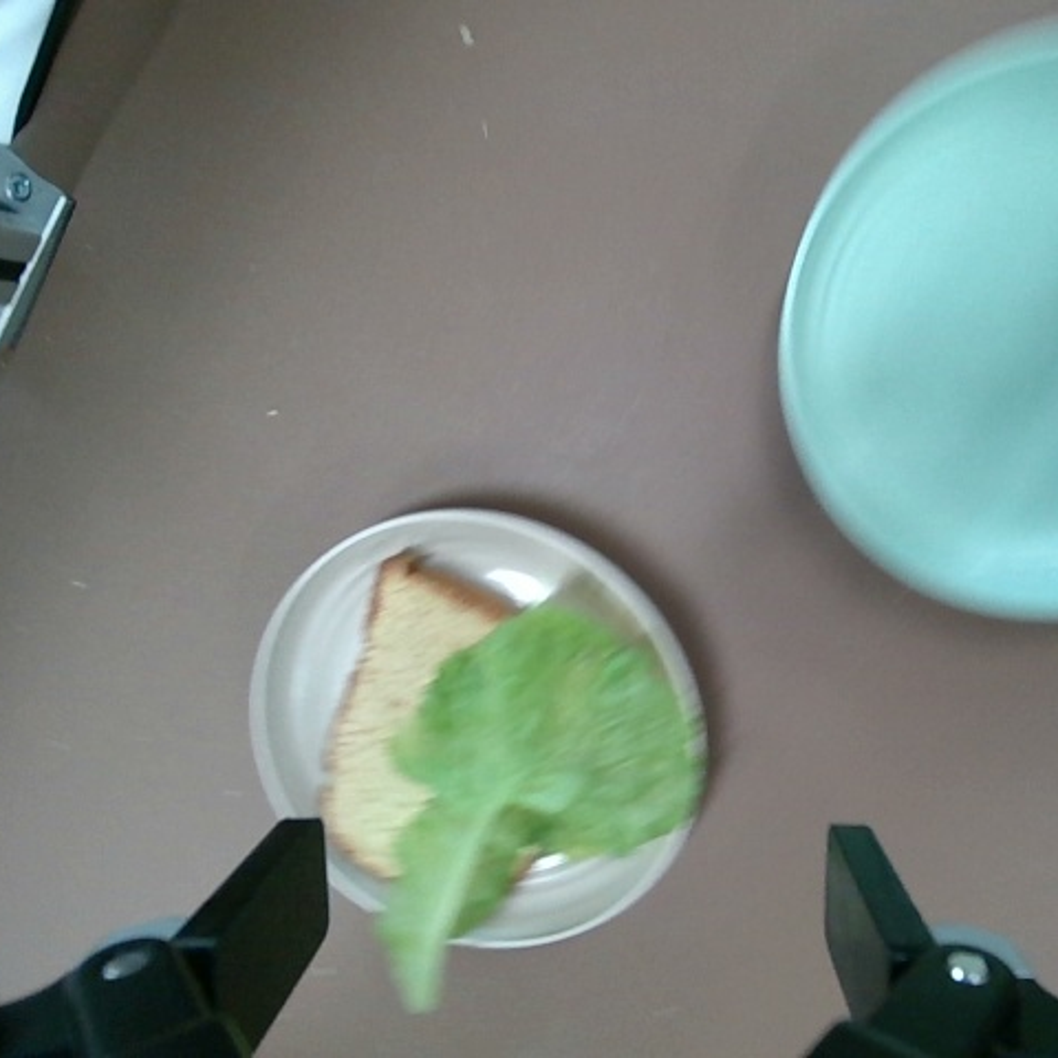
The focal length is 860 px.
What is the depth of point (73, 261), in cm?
38.2
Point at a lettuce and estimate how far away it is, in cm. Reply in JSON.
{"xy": [552, 739], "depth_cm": 33.7}
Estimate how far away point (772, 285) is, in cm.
33.4
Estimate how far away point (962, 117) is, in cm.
29.8
